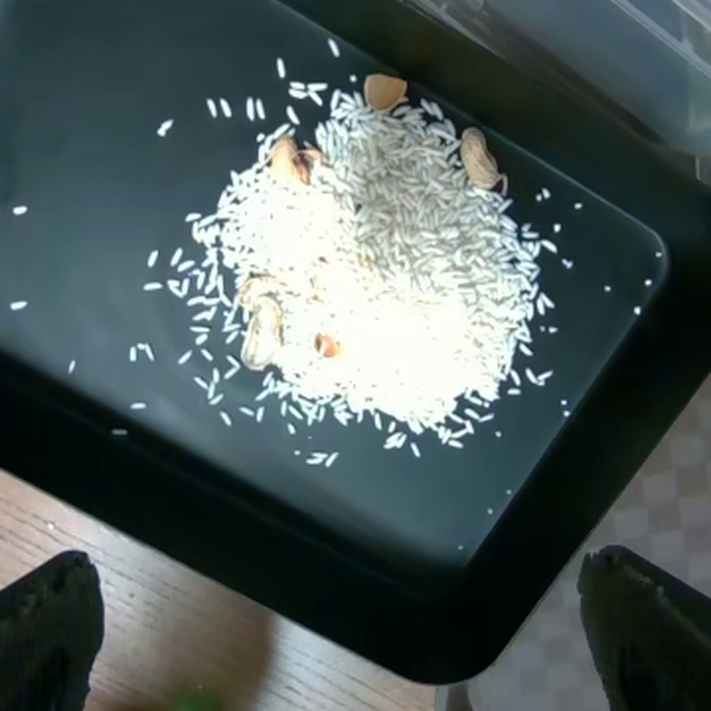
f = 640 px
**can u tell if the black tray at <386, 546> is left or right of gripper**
Right

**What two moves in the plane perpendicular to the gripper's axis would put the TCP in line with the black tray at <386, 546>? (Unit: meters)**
Right by 0.020 m and down by 0.108 m

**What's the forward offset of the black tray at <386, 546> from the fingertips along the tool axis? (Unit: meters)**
0.125 m

